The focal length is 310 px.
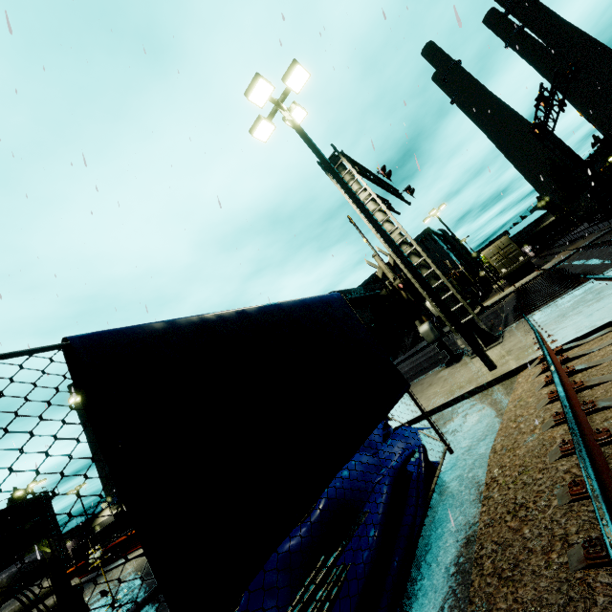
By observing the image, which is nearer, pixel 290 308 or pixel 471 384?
pixel 290 308

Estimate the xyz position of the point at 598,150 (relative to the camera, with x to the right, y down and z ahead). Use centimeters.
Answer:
(7250, -3856, 7594)

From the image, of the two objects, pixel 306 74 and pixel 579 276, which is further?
pixel 579 276

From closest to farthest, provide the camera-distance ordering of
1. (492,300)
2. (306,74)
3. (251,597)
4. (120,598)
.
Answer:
1. (251,597)
2. (306,74)
3. (120,598)
4. (492,300)

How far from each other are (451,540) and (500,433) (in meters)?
2.02

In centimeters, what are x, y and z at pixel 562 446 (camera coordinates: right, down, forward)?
(254, 138, 302)

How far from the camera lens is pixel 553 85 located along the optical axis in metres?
17.7

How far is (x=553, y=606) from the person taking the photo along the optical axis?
185 centimetres

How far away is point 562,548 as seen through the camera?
2.12m

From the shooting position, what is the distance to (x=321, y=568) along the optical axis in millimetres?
3744

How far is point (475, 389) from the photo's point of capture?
22.4ft

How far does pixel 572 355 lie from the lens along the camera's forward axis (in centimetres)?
517

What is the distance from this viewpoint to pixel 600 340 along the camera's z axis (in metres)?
5.24

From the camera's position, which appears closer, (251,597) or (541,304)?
(251,597)

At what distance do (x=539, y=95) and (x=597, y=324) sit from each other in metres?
17.6

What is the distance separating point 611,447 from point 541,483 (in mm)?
668

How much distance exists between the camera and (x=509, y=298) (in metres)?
21.7

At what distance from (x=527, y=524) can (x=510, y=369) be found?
4645mm

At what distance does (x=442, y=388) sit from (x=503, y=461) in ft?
16.8

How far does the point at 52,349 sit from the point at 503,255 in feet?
112

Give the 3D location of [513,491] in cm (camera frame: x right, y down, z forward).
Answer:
(209, 187, 308)

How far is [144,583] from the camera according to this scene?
10.1 metres

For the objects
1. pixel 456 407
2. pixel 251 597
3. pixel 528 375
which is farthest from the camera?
pixel 456 407
